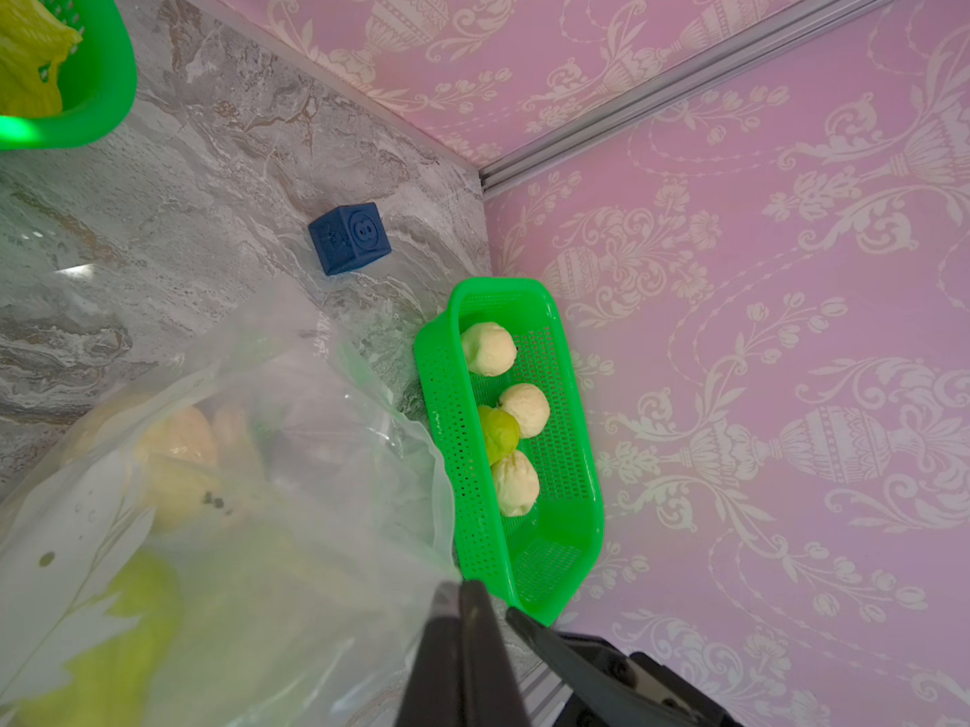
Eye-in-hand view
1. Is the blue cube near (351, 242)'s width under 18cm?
Yep.
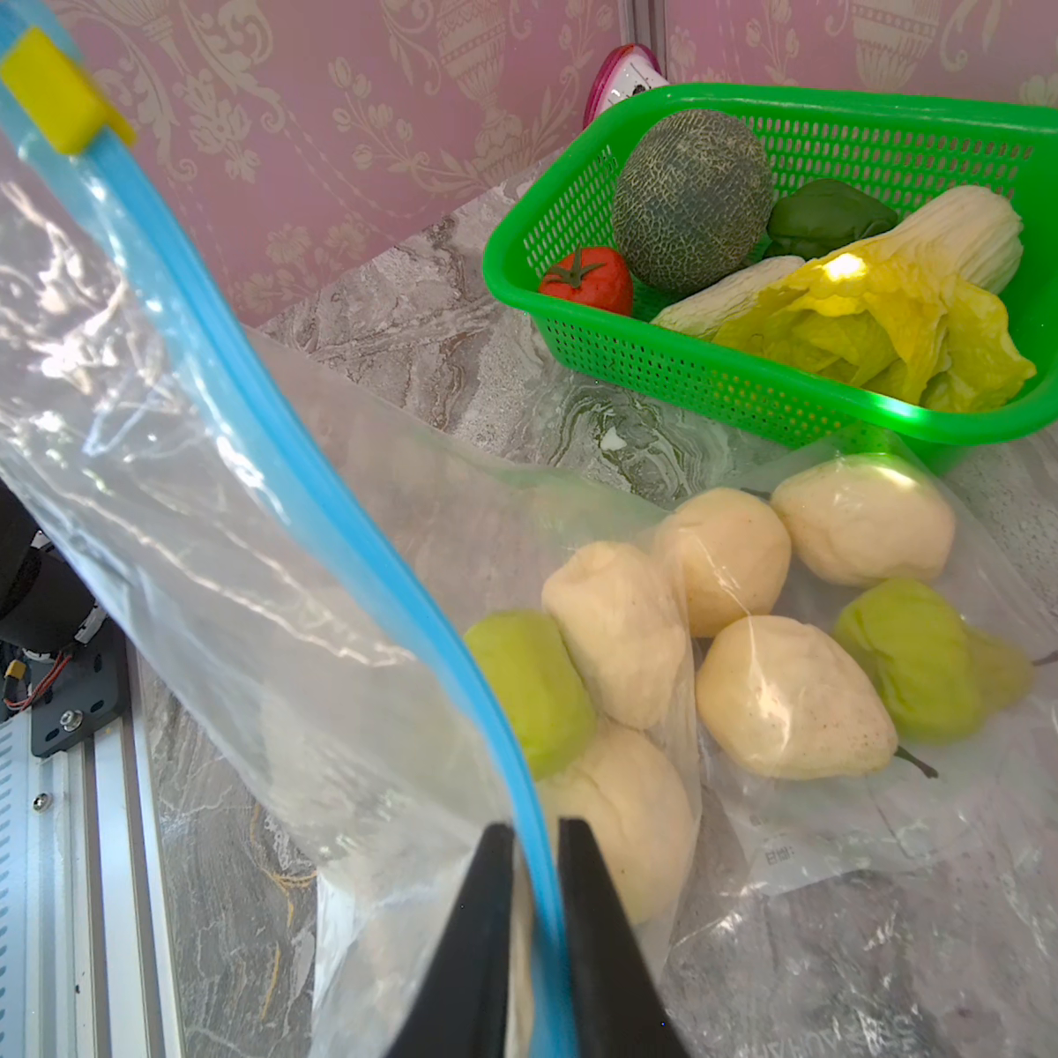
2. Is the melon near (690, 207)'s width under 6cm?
Nope.
